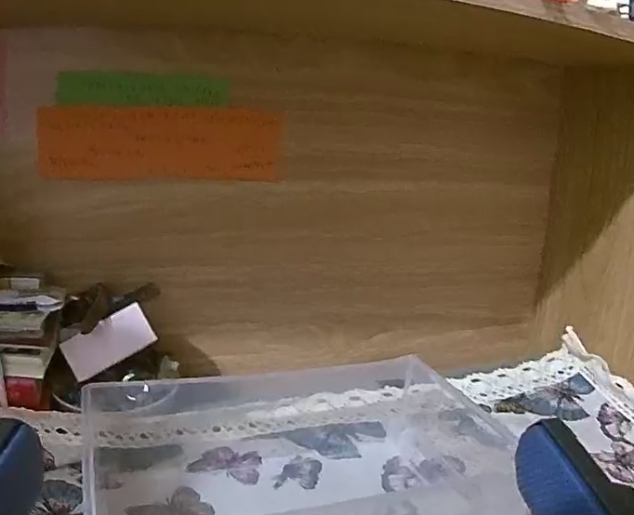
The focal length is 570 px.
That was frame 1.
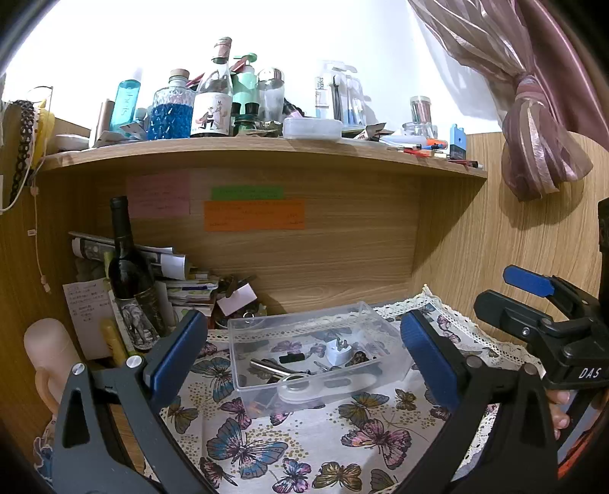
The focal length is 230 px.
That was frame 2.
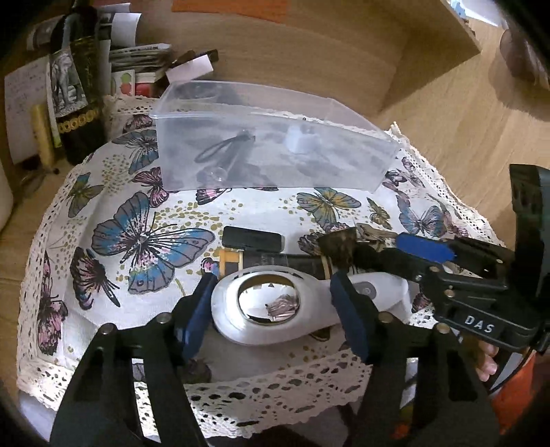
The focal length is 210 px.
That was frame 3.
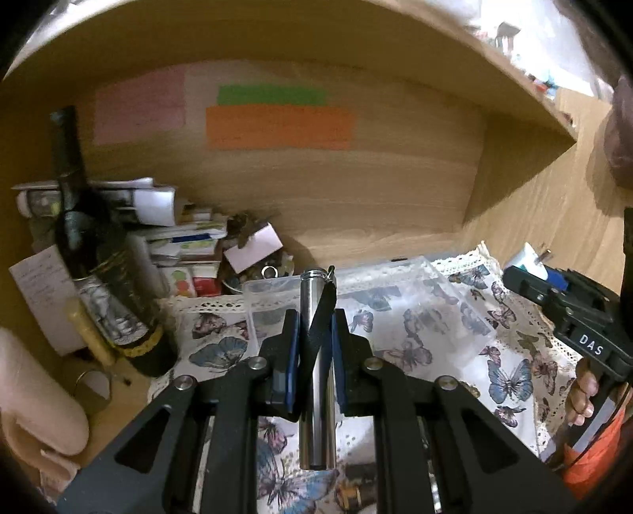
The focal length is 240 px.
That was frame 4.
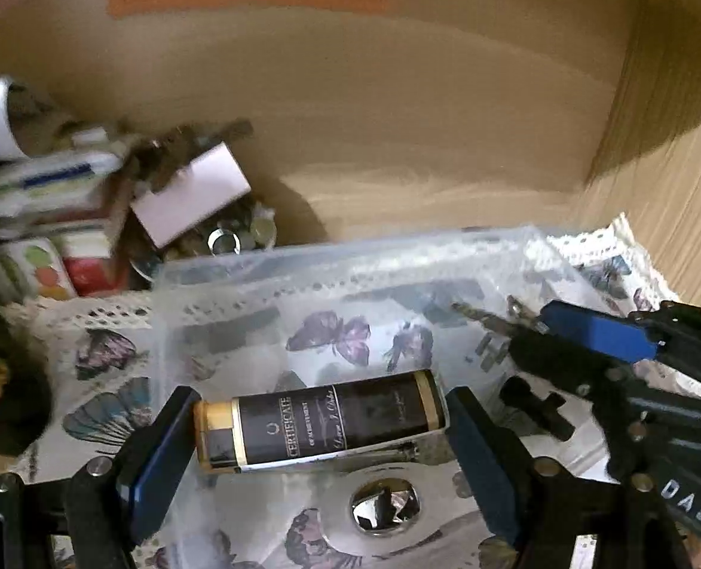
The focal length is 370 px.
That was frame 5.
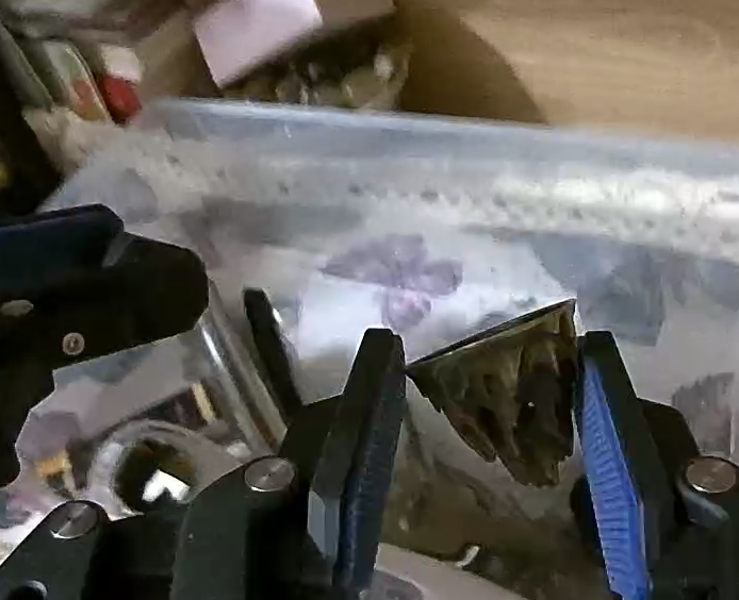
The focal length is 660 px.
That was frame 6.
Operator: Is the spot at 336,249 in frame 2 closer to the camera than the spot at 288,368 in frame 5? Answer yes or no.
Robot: No
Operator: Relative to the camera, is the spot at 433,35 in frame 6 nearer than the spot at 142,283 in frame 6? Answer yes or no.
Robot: No
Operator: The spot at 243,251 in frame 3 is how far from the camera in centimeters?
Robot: 14.2
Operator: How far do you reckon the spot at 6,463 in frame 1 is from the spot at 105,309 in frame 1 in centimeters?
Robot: 34.4
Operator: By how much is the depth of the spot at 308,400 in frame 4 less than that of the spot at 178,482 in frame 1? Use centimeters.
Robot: 28.9
